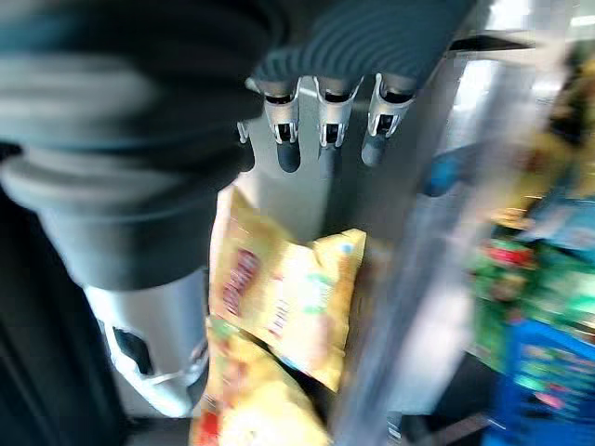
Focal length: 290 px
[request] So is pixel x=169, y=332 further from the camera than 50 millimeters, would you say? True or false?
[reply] True.
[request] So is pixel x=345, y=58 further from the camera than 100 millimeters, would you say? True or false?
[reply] False.
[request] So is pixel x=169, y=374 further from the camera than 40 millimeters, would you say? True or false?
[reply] True.
